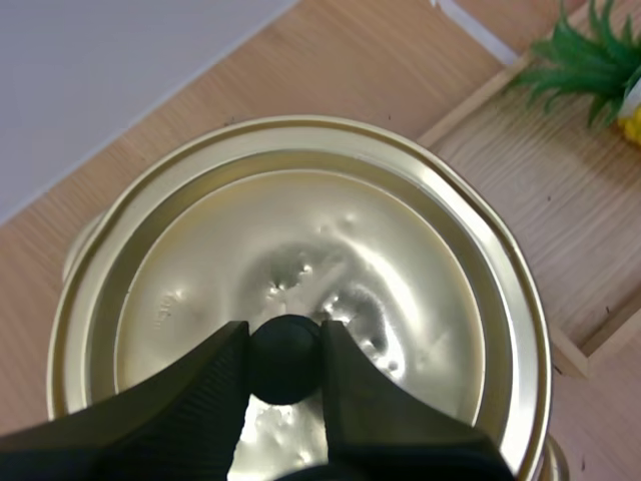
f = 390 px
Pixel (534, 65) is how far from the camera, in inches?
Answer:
~9.9 inches
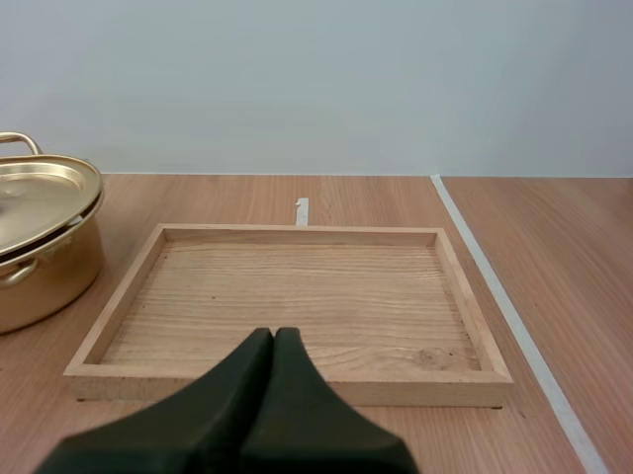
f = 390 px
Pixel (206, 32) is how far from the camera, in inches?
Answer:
~15.1 inches
